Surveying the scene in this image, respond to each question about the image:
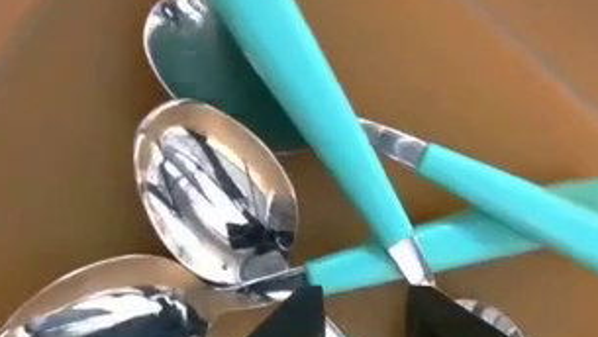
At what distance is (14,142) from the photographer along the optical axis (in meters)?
0.171

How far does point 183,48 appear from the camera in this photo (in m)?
0.167

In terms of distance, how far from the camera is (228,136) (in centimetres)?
16.7

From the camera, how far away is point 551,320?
0.703 feet

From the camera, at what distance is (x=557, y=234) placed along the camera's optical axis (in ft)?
0.629

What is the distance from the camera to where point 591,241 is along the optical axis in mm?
194

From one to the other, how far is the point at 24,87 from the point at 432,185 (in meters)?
0.121

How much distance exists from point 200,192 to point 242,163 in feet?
0.044

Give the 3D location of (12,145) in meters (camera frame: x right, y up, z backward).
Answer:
(-0.076, 0.006, -0.171)

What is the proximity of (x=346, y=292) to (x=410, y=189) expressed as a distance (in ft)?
0.125

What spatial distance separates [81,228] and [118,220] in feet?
0.033

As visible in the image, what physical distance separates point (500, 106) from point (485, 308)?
0.220 feet

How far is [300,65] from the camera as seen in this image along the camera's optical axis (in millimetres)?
165

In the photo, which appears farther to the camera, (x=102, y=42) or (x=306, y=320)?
(x=102, y=42)

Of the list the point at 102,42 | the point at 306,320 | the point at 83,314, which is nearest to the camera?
the point at 306,320

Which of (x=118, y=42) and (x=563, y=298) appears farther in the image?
(x=563, y=298)

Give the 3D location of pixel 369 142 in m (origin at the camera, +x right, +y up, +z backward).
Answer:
(0.021, 0.007, -0.186)

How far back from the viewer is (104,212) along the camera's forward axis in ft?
0.581

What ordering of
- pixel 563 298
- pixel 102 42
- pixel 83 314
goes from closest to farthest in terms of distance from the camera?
pixel 83 314, pixel 102 42, pixel 563 298

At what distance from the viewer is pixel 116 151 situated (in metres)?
0.178

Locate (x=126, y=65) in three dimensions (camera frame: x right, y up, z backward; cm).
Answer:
(-4.7, 2.8, -17.9)
